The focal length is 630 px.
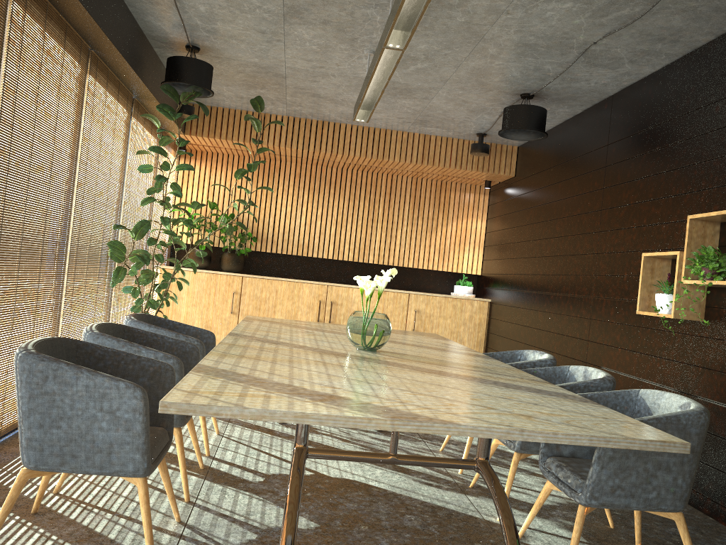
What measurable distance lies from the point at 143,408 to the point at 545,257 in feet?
19.3

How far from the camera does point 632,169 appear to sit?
229 inches

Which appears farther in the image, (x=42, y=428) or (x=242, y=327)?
(x=242, y=327)

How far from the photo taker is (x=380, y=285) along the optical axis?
13.2 ft

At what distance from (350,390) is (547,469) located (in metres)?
1.51

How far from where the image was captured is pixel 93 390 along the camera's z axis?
105 inches

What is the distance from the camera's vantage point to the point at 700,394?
4.55 meters

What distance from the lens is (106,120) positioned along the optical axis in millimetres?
5925

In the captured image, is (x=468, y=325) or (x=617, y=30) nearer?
(x=617, y=30)

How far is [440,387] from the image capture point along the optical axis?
2.86 m

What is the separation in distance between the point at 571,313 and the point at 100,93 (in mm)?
5156

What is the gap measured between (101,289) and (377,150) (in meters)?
4.18

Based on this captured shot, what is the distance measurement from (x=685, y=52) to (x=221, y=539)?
499cm

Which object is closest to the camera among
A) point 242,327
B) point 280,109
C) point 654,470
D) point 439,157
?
point 654,470

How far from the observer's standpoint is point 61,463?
8.86 feet

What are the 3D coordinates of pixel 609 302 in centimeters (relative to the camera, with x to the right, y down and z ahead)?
(234, 29, 598)

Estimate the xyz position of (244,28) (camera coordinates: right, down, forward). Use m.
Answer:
(-1.05, -2.18, 5.62)

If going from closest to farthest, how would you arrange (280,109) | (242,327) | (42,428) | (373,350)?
(42,428), (373,350), (242,327), (280,109)

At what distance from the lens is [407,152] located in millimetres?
8811

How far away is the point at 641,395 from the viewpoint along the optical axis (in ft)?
11.6

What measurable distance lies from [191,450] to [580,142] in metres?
5.16

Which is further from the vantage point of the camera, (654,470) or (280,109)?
(280,109)

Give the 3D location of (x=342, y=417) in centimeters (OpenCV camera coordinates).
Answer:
(-7, 48, 206)
